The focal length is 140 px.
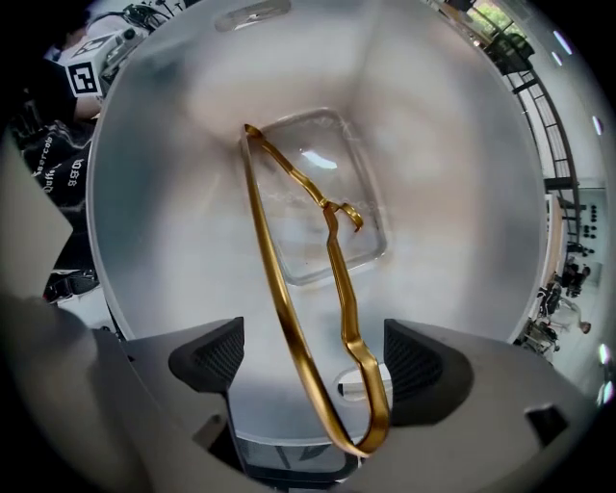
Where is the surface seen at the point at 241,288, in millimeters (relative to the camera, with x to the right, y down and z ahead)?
(-145, 85, 282)

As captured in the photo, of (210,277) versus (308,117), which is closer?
(308,117)

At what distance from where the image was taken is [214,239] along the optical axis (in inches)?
10.67

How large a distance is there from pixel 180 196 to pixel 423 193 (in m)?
0.524

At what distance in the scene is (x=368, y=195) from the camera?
0.243m

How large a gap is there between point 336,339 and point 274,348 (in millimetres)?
147

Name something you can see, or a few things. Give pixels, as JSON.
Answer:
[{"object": "hanger", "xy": [279, 290]}]

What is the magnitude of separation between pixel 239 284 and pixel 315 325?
0.182 metres

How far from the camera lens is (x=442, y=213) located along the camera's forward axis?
235 mm

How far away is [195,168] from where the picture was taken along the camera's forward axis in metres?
0.252

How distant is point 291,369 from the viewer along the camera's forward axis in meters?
0.308

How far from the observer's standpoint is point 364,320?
266mm

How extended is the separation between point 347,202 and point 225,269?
27.5cm

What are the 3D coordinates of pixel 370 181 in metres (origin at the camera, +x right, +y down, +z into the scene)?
(0.108, -0.121, 0.240)

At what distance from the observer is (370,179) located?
0.239 meters

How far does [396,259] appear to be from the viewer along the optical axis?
0.251 metres

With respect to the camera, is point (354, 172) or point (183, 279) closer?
point (354, 172)
